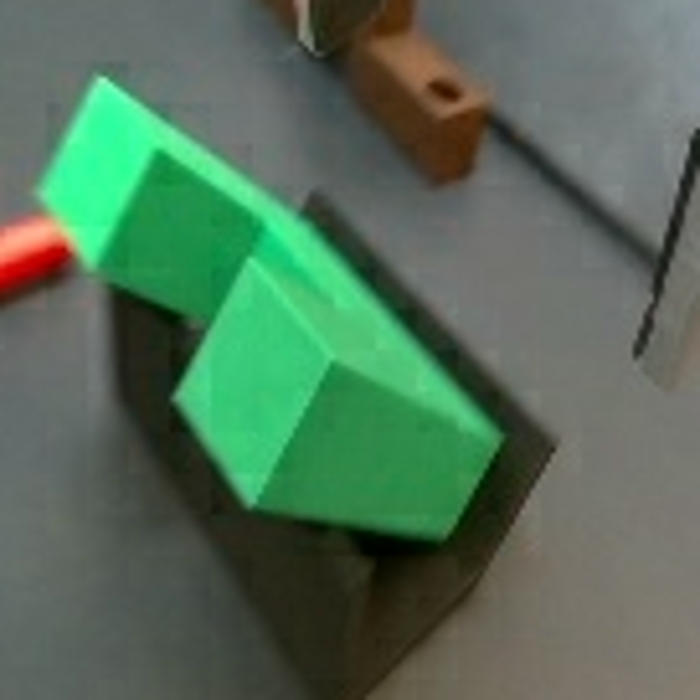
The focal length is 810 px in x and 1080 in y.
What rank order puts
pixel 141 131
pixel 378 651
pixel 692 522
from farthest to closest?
1. pixel 692 522
2. pixel 378 651
3. pixel 141 131

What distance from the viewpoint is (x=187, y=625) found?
0.777 feet

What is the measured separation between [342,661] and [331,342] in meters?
0.069

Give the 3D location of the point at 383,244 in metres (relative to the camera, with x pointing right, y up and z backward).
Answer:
(0.015, 0.035, -0.355)

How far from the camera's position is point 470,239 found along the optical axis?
367mm

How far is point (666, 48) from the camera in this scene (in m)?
0.386

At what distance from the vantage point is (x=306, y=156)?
388 millimetres

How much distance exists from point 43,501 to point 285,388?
118 mm

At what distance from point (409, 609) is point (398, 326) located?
7.4 centimetres

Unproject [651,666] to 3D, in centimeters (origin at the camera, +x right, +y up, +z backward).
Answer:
(9.4, -7.4, -24.4)

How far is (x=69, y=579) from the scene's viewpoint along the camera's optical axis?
0.792 ft

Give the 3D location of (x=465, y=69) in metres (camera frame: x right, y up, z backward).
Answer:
(0.065, 0.118, -0.444)

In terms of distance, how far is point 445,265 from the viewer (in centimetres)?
35.3

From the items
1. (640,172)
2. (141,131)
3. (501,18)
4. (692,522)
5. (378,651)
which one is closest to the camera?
(141,131)

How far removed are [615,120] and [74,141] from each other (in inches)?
10.66

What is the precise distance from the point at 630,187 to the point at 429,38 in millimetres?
143

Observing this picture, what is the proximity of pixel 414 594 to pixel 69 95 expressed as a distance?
0.846 feet

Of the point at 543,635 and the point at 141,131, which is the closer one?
the point at 141,131

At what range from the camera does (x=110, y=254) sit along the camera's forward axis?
0.693 ft

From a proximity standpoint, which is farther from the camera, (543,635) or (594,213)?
(594,213)

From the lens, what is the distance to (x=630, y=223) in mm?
377

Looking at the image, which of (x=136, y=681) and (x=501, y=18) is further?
(x=501, y=18)

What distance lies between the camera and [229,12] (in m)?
0.466
